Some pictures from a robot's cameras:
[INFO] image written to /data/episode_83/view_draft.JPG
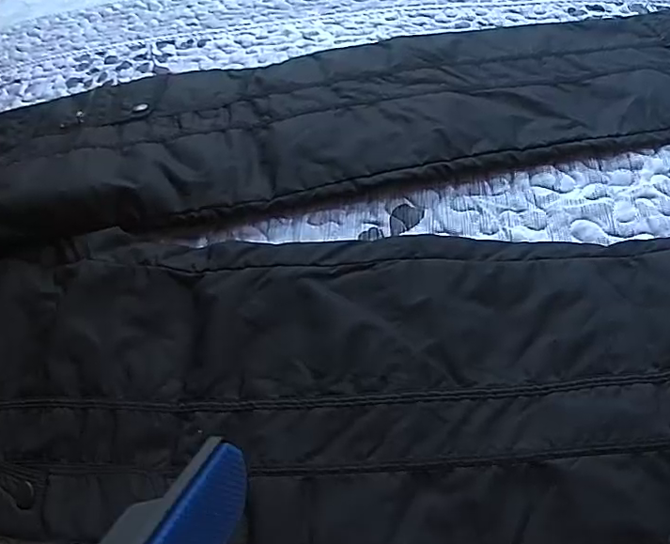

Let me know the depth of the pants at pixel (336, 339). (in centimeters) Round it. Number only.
37
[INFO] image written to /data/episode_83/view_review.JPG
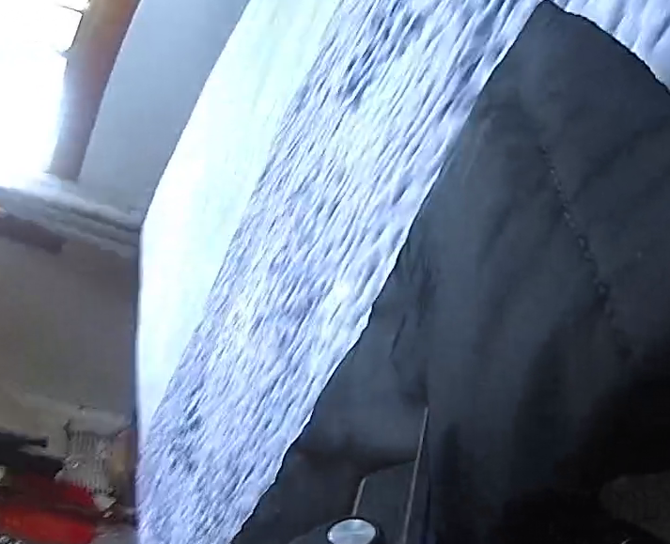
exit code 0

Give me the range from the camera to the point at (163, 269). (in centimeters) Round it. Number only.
141
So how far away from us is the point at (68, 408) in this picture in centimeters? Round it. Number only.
308
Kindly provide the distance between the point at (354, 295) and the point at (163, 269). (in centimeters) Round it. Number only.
112
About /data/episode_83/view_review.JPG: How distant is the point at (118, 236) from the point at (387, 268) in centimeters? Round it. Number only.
231
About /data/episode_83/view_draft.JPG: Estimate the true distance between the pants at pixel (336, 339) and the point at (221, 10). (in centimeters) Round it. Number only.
53
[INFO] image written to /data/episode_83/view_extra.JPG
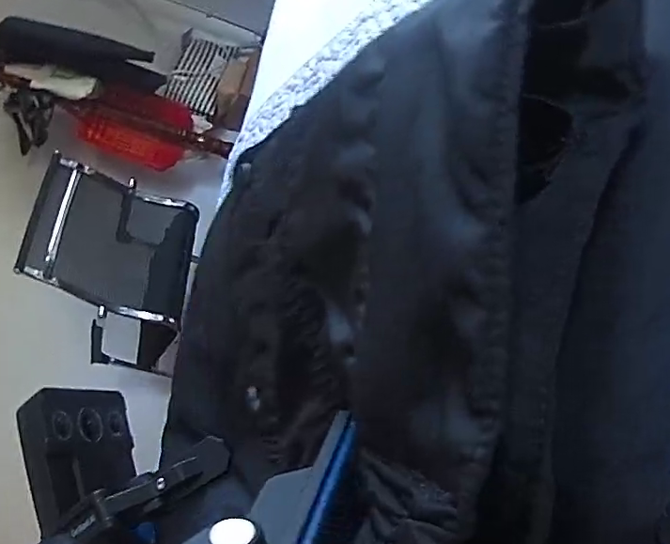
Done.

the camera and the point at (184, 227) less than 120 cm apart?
No.
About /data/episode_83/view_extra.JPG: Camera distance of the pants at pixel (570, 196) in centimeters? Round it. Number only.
9
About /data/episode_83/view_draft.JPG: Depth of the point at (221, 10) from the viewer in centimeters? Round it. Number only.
71
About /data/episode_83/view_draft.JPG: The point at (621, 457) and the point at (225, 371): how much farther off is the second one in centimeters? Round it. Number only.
8
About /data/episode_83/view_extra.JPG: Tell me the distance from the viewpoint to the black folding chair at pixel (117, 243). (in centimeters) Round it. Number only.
223
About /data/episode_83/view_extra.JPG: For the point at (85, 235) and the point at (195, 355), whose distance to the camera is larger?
point at (85, 235)
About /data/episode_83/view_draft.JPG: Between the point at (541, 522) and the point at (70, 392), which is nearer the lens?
point at (541, 522)
